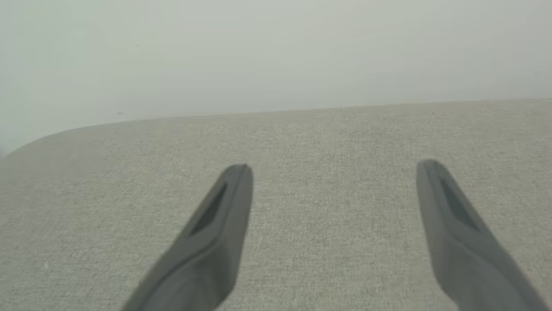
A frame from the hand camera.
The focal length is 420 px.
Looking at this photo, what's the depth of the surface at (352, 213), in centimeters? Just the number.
30.0
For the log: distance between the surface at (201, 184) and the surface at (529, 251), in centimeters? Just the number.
25.8
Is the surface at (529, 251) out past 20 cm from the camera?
yes
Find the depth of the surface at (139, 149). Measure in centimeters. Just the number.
45.8
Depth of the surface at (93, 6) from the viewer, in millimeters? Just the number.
670
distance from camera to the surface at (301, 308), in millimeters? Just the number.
240
